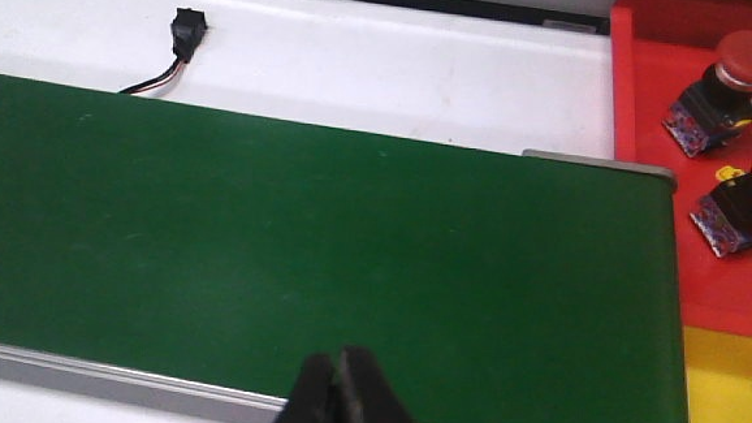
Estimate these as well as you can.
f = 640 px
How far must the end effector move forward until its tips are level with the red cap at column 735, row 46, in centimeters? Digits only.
27.7
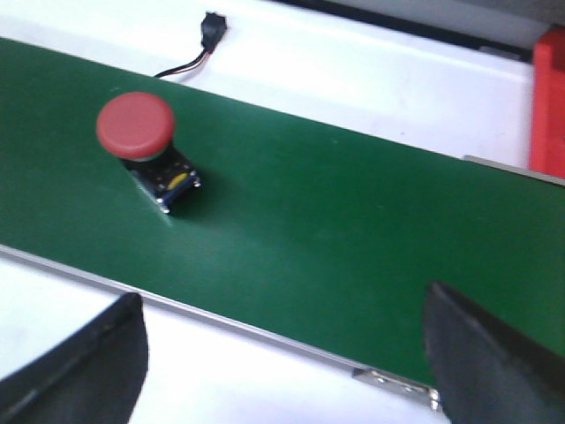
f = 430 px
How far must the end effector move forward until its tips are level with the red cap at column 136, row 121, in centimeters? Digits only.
11.8
